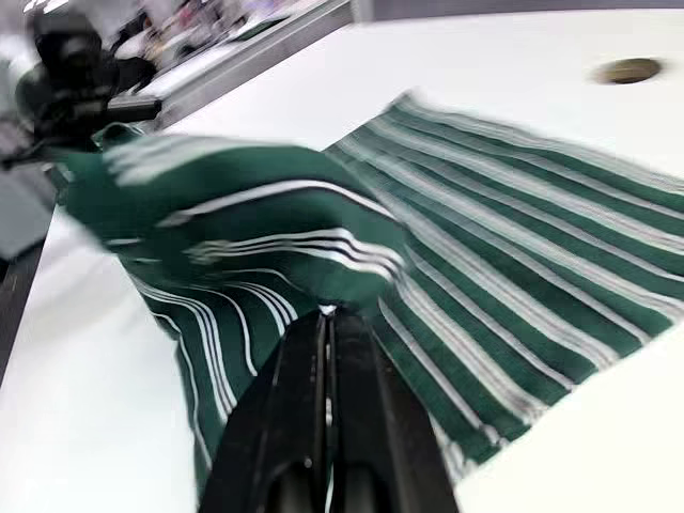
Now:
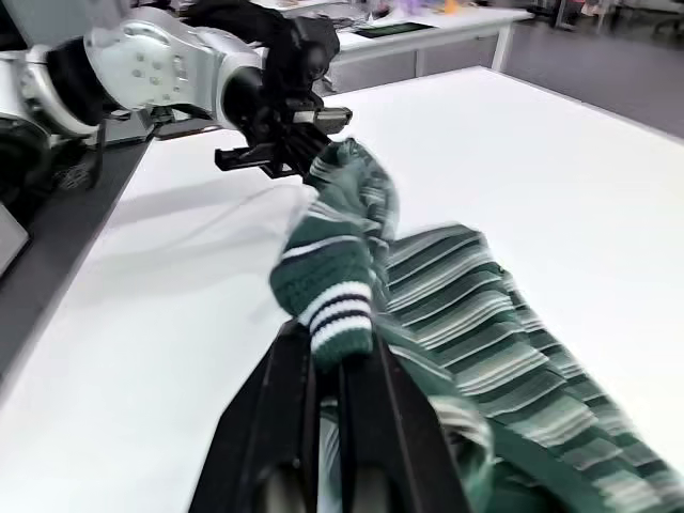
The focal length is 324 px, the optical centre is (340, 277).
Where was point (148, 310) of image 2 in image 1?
[96, 328]
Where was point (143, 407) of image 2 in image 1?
[115, 397]
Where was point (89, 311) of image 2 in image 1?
[42, 355]
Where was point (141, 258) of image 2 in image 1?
[78, 295]
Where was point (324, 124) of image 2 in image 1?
moved
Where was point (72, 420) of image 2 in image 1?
[52, 440]
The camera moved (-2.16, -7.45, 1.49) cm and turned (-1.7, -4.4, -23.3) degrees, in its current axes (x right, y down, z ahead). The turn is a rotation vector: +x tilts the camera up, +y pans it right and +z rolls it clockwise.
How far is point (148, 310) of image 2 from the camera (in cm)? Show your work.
In image 1: (96, 328)
Lens distortion: small
Corrected for the turn = (96, 328) rotated by (1.7, 4.4, 23.3) degrees = (134, 226)
Disparity in y = 226 − 310 = -84 px
Pixels from centre = 226 − 277 = -51 px
Depth = (focal length × move down − pixels from centre × move ahead) / disparity = (324 × (-7.45) − (-51) × 1.49) / (-84) = (-2413.8 − (-75.99)) / (-84) = -2337.81 / (-84) = 27.8 cm
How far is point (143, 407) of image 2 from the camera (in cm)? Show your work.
In image 1: (115, 397)
Lens distortion: small
Corrected for the turn = (115, 397) rotated by (1.7, 4.4, 23.3) degrees = (126, 293)
Disparity in y = 293 − 407 = -114 px
Pixels from centre = 293 − 277 = 16 px
Depth = (focal length × move down − pixels from centre × move ahead) / disparity = (324 × (-7.45) − 16 × 1.49) / (-114) = (-2413.8 − 23.84) / (-114) = -2437.64 / (-114) = 21.4 cm
